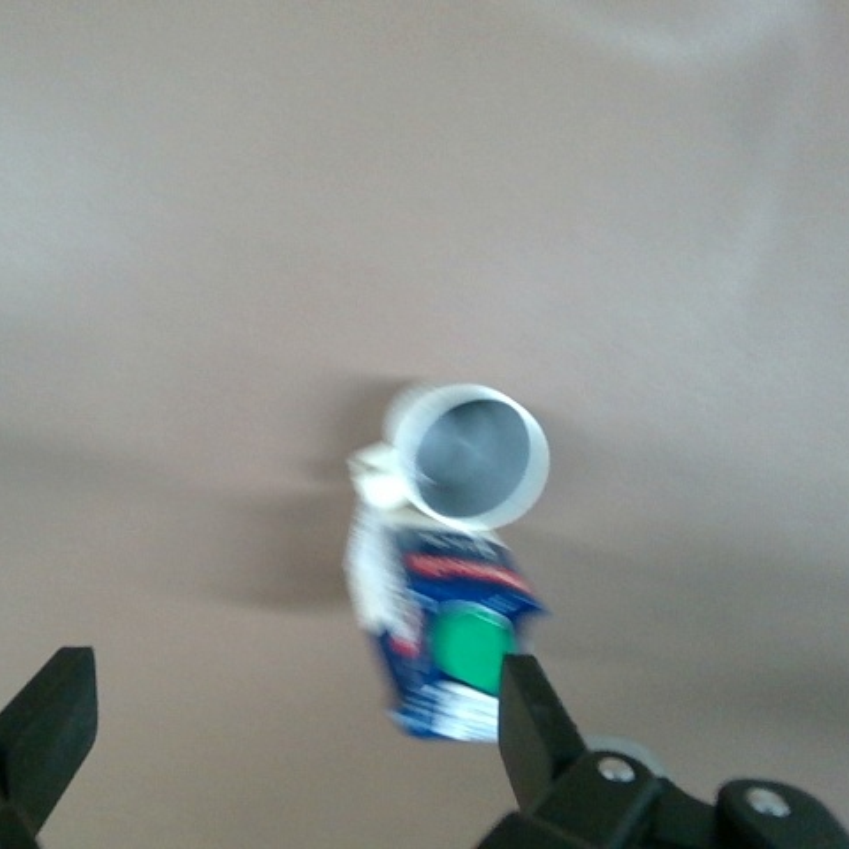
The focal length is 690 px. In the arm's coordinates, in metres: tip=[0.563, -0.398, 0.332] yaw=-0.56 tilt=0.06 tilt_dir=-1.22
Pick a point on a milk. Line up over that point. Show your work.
Milk: at (451, 646)
Spot straight below the gripper: (306, 462)
Offset right in the image: about 0.068 m
Offset up in the image: about -0.060 m
Image right, in the arm's axes = (cos(yaw), sin(yaw)) = (cos(-0.56), sin(-0.56)) = (0.847, -0.531)
Image up, in the arm's axes = (-sin(yaw), cos(yaw)) = (0.531, 0.847)
Move = offset right * image right + offset up * image up = 0.068 * (0.847, -0.531) + (-0.060) * (0.531, 0.847) = (0.026, -0.087) m
New position = tip + move = (0.563, -0.398) + (0.026, -0.087) = (0.589, -0.485) m
Length of the move = sqrt(0.026^2 + (-0.087)^2) = 0.091 m
Already lined up (within 0.02 m)? 0.091 >= 0.02, so no
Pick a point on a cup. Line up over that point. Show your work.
Cup: at (473, 457)
Spot straight below the gripper: (306, 462)
Offset right in the image: about 0.121 m
Offset up in the image: about 0.000 m
Image right, in the arm's axes = (cos(yaw), sin(yaw)) = (cos(-0.56), sin(-0.56)) = (0.847, -0.531)
Image up, in the arm's axes = (-sin(yaw), cos(yaw)) = (0.531, 0.847)
Move = offset right * image right + offset up * image up = 0.121 * (0.847, -0.531) + 0.000 * (0.531, 0.847) = (0.102, -0.064) m
New position = tip + move = (0.563, -0.398) + (0.102, -0.064) = (0.665, -0.462) m
Length of the move = sqrt(0.102^2 + (-0.064)^2) = 0.120 m
Already lined up (within 0.02 m)? 0.120 >= 0.02, so no
